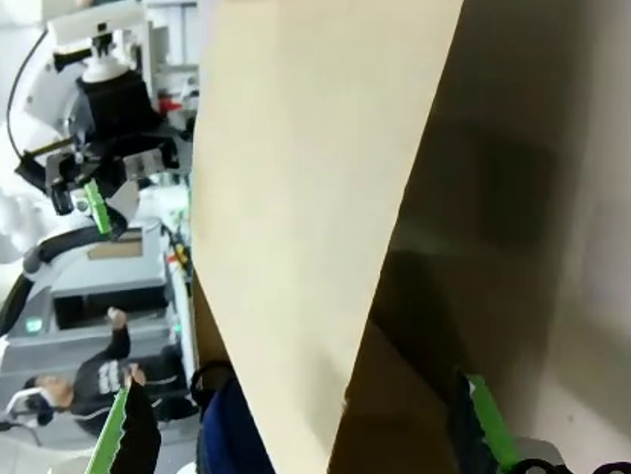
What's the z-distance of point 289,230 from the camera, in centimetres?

around 18.7 centimetres

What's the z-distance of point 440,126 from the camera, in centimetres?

around 22.9 centimetres

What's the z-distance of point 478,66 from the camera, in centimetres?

around 19.6 centimetres

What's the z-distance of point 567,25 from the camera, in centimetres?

around 14.9 centimetres

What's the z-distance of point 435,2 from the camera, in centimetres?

around 11.5 centimetres

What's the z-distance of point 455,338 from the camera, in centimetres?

around 23.8 centimetres

